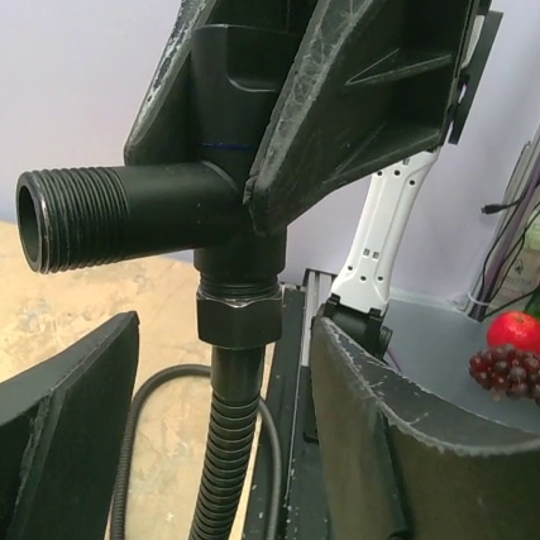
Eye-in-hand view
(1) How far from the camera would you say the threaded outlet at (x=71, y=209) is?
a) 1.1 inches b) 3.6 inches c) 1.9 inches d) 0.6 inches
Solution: b
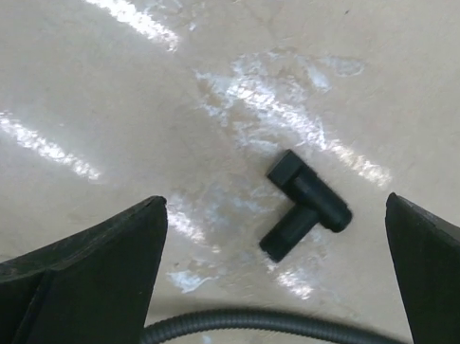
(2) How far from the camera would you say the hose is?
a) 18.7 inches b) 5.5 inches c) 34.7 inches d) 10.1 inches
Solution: d
